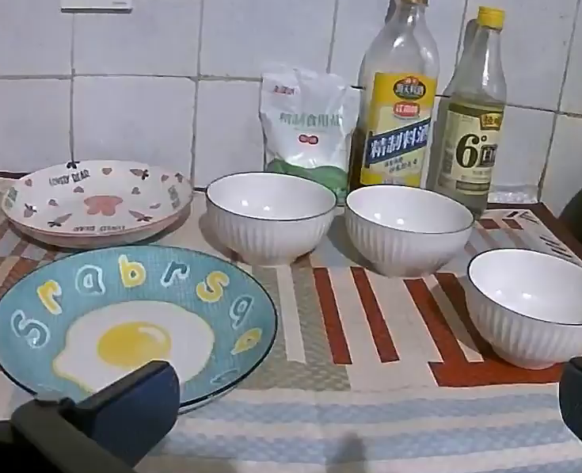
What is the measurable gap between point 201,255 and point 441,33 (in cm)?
40.2

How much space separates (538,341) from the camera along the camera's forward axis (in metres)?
0.38

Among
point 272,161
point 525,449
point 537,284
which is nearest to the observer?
point 525,449

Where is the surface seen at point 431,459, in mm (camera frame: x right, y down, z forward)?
(81, 133, 326)

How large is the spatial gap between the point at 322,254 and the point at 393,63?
0.746 feet

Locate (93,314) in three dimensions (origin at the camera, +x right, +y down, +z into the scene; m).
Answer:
(-0.151, 0.059, 0.429)

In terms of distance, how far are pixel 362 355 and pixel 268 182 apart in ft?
0.74

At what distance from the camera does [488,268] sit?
0.46m

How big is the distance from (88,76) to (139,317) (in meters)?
0.35

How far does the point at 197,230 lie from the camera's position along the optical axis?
0.59 metres

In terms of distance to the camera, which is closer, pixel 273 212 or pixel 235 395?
pixel 235 395

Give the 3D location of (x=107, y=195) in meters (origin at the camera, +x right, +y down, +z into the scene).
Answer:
(-0.207, -0.045, 0.640)

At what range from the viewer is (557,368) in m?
0.41

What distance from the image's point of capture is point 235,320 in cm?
42.8

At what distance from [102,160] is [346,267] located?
1.123 feet

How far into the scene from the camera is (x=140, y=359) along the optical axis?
15.25 inches

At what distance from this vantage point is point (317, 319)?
1.514 ft

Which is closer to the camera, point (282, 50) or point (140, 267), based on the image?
point (140, 267)

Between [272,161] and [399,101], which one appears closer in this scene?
[399,101]

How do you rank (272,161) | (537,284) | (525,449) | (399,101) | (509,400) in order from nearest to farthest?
(525,449), (509,400), (537,284), (399,101), (272,161)

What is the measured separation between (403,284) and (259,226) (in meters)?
0.14

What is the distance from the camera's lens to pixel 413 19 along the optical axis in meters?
0.61

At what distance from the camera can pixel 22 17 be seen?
613 mm
